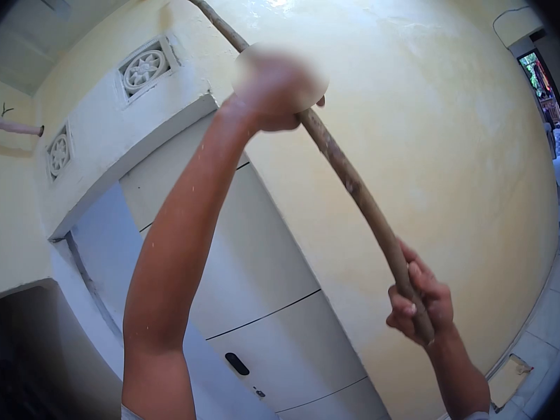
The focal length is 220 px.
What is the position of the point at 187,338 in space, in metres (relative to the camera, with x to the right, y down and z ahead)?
(-0.292, 0.413, 0.557)

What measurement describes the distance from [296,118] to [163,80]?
435mm

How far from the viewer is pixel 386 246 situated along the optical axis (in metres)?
0.215

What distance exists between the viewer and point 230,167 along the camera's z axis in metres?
0.213

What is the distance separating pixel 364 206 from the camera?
0.225m

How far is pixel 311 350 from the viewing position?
1.921 ft

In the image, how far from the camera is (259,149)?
0.443 meters

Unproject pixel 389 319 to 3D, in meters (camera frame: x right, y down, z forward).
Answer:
(0.140, 0.136, 0.220)

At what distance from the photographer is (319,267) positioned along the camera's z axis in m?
0.460

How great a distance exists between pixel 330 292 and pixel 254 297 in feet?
0.707

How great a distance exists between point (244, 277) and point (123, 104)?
59.4 cm

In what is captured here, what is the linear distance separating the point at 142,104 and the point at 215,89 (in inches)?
7.97

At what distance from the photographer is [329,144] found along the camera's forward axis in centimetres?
23.5

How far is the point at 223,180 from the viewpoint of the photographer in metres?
0.210

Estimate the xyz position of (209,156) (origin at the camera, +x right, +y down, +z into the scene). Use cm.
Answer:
(-6.8, -5.2, 19.8)

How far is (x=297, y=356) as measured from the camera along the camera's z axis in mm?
580
